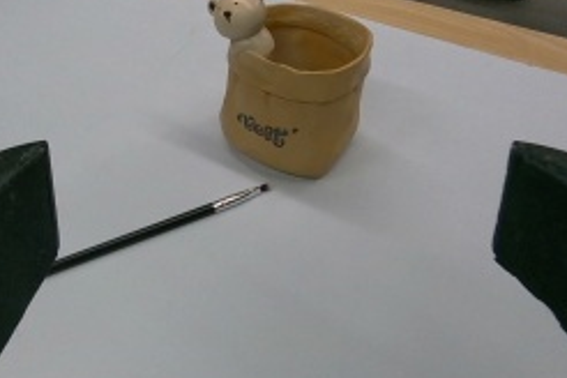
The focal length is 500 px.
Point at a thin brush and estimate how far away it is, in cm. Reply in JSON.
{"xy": [215, 206], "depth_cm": 28.0}
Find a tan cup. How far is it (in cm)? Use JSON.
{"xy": [289, 111], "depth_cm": 26.5}
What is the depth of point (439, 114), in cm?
33.8
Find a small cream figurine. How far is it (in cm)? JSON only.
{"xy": [238, 10], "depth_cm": 25.1}
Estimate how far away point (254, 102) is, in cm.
27.4
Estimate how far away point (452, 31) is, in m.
0.454
